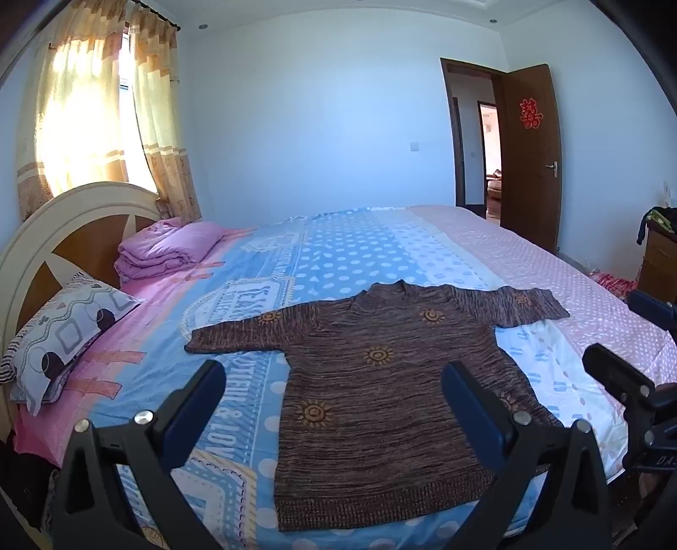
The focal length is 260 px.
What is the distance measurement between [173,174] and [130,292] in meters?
0.99

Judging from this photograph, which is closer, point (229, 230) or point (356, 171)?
point (229, 230)

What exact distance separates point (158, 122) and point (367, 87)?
173.5cm

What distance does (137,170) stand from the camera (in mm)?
1052

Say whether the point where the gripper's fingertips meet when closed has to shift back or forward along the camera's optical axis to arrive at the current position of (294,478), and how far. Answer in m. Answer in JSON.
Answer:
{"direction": "forward", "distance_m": 0.108}

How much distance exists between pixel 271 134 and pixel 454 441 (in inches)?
94.65

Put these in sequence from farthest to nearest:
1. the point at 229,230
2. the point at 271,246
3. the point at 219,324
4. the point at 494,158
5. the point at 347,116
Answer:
the point at 494,158
the point at 347,116
the point at 229,230
the point at 271,246
the point at 219,324

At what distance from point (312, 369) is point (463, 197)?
4.30m

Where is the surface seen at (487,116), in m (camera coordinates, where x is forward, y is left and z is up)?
(3.133, -2.703, 3.004)

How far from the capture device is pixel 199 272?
35.87 inches

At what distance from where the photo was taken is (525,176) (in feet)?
6.29

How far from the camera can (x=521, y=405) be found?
0.893 feet

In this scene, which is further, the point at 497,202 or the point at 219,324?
the point at 497,202

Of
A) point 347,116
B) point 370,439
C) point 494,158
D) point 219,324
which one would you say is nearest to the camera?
point 370,439

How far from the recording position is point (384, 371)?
0.38 m

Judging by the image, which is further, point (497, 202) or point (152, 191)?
point (497, 202)

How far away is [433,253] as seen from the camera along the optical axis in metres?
0.80

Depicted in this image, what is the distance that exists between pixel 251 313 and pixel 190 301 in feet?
0.82

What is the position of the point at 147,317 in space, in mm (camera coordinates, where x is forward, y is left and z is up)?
(623, 540, -82)

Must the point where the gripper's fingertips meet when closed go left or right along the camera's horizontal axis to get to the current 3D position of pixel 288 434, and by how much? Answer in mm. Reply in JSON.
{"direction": "left", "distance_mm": 55}

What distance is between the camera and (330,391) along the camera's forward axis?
35.9 cm

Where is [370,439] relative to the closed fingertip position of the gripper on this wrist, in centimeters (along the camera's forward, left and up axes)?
(14.8, -4.9, -14.9)

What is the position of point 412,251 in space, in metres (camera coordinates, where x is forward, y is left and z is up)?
(0.829, -0.272, 0.130)

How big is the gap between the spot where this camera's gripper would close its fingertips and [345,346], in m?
0.33

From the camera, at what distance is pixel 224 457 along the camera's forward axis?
262 millimetres

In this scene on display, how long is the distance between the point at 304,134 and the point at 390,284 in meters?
1.95

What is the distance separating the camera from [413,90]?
1.78m
